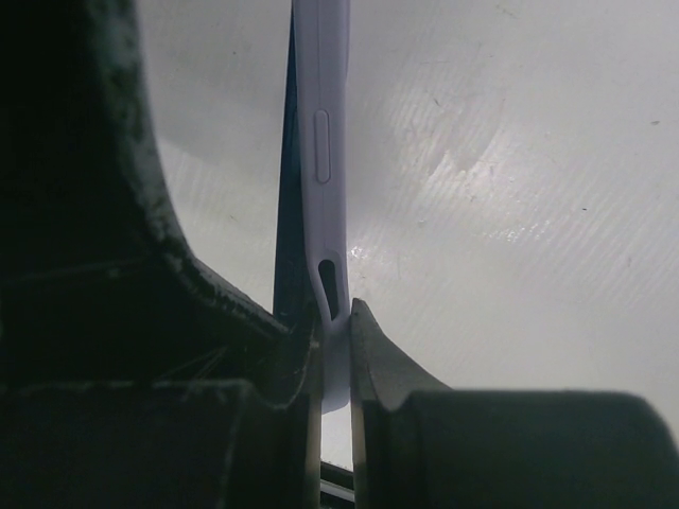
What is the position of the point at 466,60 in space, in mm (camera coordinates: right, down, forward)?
(55, -84, 178)

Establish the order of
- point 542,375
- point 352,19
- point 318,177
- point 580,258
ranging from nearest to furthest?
1. point 318,177
2. point 352,19
3. point 580,258
4. point 542,375

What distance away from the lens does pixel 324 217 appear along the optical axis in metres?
0.111

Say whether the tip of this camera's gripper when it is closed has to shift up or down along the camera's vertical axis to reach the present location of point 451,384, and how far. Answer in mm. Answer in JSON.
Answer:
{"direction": "down", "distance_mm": 59}

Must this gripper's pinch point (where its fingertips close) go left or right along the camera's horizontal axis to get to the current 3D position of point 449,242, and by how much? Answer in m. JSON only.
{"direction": "right", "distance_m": 0.057}

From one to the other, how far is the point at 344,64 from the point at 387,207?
109 mm

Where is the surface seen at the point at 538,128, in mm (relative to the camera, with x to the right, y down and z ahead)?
(91, -58, 187)

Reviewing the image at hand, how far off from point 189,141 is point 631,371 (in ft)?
0.904

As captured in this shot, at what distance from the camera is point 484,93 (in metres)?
0.182

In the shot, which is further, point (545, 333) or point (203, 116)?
point (545, 333)

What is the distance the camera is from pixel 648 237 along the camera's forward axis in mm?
204

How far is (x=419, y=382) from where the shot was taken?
0.077m

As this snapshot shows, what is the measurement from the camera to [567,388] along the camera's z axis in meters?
0.244

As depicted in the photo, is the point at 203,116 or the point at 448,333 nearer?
the point at 203,116

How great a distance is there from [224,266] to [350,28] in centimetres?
12.9

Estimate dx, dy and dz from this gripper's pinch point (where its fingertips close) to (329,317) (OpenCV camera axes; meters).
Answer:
(-0.002, 0.000, -0.029)

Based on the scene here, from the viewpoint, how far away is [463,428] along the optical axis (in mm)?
31

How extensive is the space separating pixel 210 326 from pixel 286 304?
50mm

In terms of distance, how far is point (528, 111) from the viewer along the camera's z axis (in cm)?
18.4

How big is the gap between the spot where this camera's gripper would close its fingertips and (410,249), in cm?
7.6

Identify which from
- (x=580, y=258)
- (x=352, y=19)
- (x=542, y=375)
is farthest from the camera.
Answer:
(x=542, y=375)

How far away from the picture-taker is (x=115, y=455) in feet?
0.099

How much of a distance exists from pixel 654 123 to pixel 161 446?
230 mm

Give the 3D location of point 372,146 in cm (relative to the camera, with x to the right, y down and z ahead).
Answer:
(1.6, -5.1, 19.2)

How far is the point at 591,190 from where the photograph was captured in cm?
19.7

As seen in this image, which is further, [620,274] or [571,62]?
[620,274]

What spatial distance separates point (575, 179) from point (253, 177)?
0.154 metres
